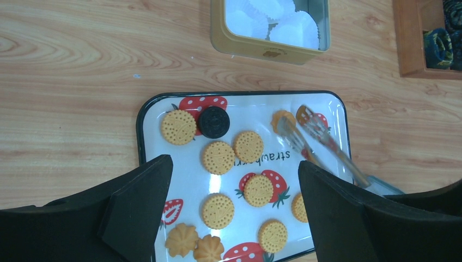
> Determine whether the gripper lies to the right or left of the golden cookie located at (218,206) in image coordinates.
Right.
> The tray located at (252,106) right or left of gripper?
Right.
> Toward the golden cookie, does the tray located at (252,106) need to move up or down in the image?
Down.
